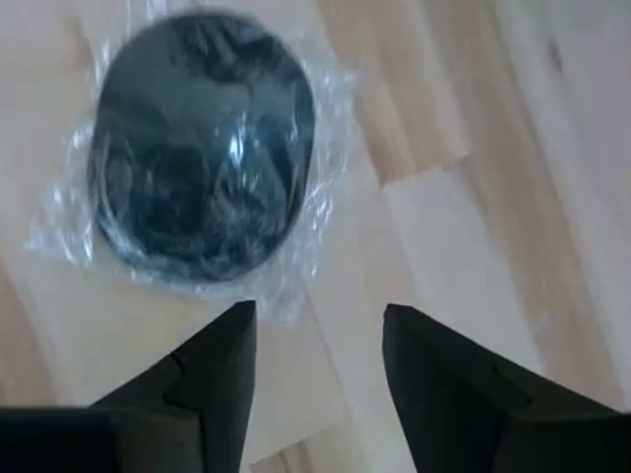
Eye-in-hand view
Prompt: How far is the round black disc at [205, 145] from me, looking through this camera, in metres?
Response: 0.152 m

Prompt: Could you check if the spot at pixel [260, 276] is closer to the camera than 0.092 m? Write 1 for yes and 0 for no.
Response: 0

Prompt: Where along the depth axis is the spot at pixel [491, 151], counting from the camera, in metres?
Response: 0.197 m

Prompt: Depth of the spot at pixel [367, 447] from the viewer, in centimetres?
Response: 17.5 cm

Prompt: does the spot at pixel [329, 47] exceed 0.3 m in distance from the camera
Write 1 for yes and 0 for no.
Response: 0

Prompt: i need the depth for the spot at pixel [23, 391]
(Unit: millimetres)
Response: 140 mm

